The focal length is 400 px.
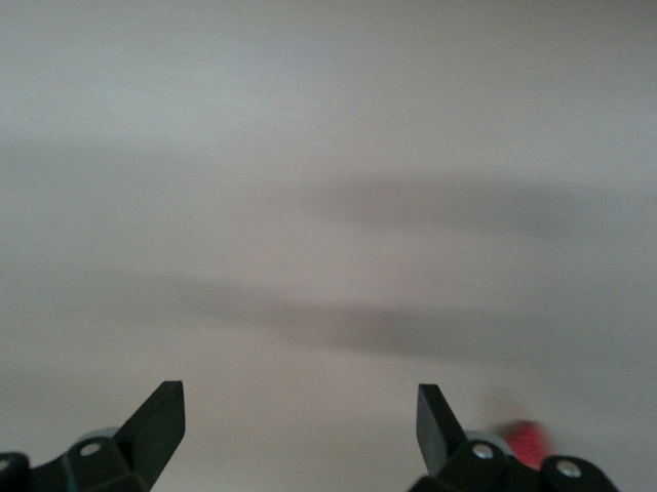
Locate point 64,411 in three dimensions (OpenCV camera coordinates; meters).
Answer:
(-0.205, 0.126, 0.301)

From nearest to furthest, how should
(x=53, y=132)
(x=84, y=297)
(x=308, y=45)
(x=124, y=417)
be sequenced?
(x=308, y=45), (x=53, y=132), (x=84, y=297), (x=124, y=417)

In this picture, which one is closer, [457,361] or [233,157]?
[233,157]

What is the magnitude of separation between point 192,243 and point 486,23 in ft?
0.711

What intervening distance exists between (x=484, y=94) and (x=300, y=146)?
109 mm

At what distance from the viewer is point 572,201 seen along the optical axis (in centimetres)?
23.5

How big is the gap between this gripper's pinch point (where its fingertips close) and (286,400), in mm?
133

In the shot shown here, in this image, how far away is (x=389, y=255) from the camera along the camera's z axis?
25.2cm

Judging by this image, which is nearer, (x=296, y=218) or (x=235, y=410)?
(x=296, y=218)

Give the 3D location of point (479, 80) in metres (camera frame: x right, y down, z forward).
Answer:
(0.084, -0.094, 0.222)

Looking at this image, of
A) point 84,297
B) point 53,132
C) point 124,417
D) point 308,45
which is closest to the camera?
point 308,45

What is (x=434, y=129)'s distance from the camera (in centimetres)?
23.0

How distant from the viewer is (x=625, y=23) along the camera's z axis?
0.210m

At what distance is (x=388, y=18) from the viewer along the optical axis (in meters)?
0.217

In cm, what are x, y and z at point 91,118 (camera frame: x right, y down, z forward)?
(-14.8, -8.0, 24.3)

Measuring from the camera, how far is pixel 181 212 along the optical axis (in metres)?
0.254

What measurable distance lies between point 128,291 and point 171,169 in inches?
3.61

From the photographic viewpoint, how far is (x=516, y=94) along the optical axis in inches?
8.74

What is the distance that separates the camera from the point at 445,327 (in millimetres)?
262

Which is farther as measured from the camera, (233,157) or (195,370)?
(195,370)

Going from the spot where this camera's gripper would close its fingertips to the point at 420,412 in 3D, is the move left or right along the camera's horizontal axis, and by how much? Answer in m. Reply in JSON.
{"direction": "right", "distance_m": 0.043}

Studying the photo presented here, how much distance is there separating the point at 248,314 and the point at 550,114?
0.728 feet

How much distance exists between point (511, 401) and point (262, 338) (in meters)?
0.178

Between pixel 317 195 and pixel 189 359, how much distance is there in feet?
0.491

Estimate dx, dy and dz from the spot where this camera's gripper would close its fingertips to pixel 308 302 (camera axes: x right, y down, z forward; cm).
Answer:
(-0.4, -2.3, 10.0)

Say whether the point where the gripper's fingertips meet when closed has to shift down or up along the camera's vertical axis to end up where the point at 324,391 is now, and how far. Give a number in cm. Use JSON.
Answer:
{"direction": "down", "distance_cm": 4.2}

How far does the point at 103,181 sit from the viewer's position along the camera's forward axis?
25.3 centimetres
